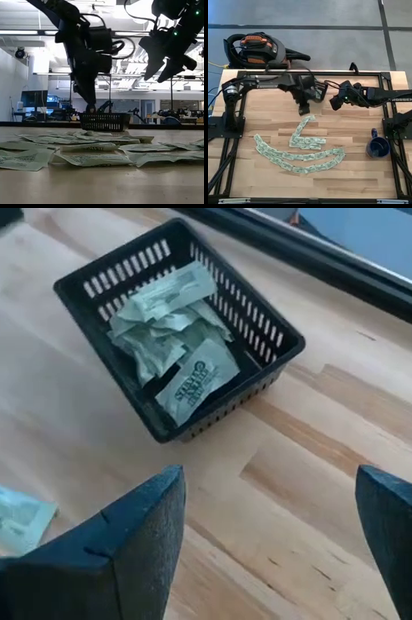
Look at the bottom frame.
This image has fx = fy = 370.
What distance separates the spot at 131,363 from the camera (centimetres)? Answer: ~30.0 centimetres
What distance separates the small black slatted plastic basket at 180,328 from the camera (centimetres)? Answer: ~28.0 centimetres
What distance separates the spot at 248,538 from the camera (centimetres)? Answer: ~24.0 centimetres
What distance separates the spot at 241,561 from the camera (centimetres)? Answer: ~23.5 centimetres
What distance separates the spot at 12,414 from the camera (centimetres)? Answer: ~30.2 centimetres
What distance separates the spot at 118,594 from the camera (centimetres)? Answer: ~6.3 centimetres
